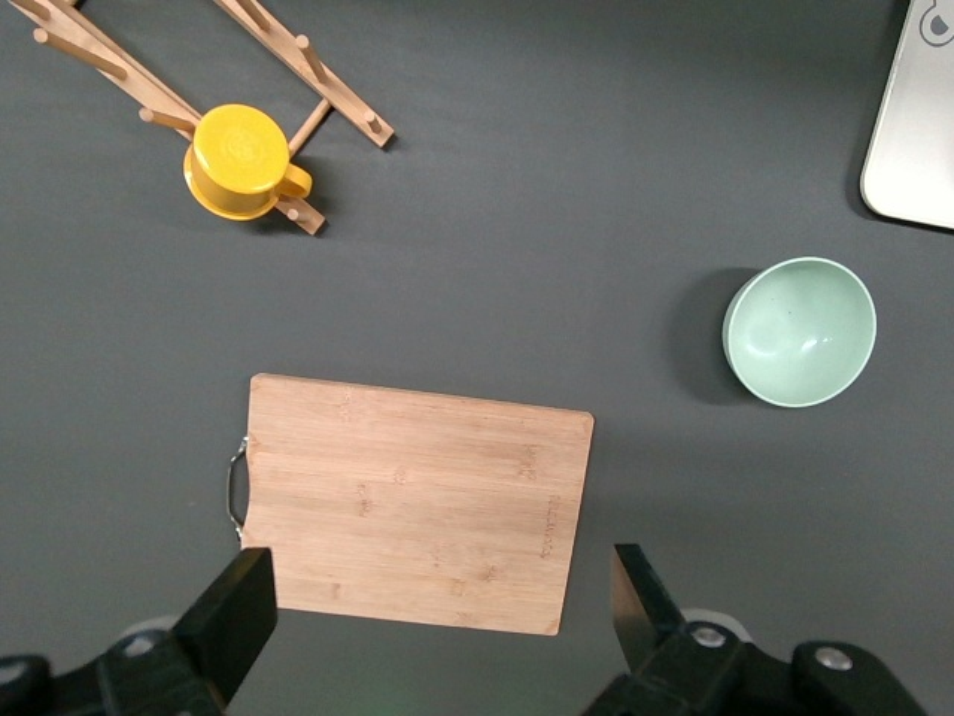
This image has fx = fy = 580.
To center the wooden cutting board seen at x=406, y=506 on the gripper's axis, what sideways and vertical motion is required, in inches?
left: 2.6 in; down: 4.5 in

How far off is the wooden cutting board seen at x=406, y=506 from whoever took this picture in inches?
about 22.6 in

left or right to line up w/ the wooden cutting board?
left

